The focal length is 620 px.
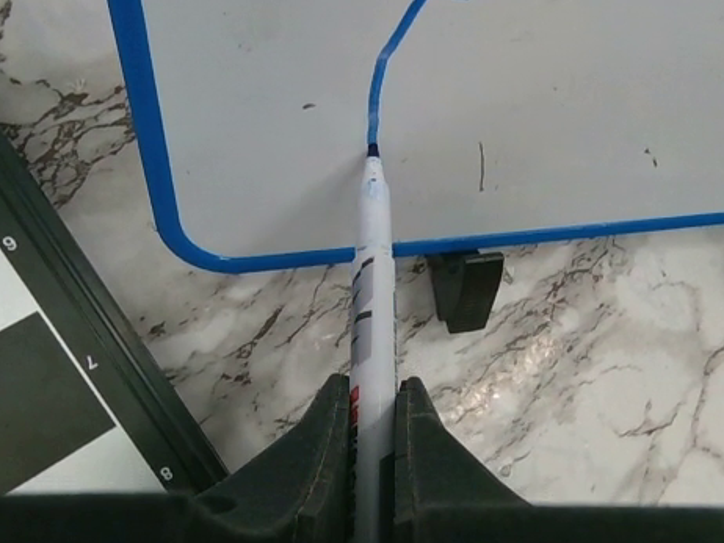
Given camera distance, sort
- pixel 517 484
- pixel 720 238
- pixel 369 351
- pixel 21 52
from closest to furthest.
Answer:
pixel 369 351, pixel 21 52, pixel 517 484, pixel 720 238

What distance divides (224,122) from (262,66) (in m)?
0.016

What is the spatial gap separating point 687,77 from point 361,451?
0.135m

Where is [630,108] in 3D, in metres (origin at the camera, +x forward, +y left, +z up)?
(0.169, -0.075, 0.045)

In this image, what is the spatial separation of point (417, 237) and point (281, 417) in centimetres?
7.1

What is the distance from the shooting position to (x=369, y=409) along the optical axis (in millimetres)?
120

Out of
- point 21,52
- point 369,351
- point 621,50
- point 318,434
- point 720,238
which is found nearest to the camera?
point 318,434

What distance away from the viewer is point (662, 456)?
0.759 feet

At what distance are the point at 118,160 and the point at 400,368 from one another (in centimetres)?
10.9

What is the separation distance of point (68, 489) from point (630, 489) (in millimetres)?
194

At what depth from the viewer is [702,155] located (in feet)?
0.623

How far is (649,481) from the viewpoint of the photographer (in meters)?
0.229

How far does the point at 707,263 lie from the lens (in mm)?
247

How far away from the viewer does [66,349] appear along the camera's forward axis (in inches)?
6.37

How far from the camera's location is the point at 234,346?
0.634 ft

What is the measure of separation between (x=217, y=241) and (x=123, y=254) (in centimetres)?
3.7

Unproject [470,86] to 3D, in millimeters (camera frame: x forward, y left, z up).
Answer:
(152, -27, 45)

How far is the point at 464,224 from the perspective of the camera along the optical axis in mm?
187

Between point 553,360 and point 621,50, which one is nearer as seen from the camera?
point 621,50

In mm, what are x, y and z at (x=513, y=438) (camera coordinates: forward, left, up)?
(215, -55, -61)

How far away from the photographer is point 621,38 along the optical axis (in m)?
0.152

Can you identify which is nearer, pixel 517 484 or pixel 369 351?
pixel 369 351

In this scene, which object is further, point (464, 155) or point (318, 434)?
point (464, 155)
